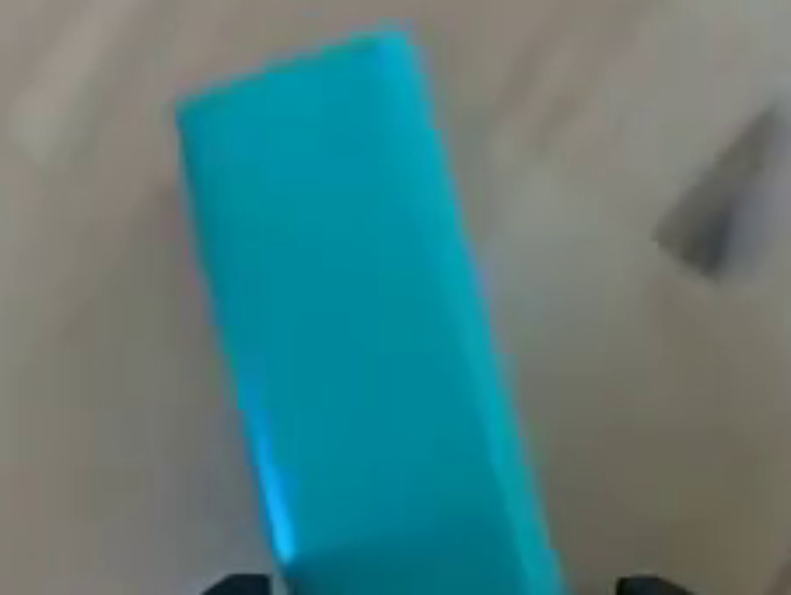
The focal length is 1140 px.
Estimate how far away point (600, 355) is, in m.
0.11
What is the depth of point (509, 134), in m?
0.11
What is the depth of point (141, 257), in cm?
11.9
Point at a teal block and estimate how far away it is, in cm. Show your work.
Position in the image: (376, 425)
Edge pixels: (263, 492), (514, 430)
Apparent size = √((514 − 263)² + (492 − 430)²) = 259 px
Actual size ≈ 2.2 cm
Distance = focal length × actual size ÷ apparent size = 1140 × 2.2 ÷ 259 = 9.7 cm
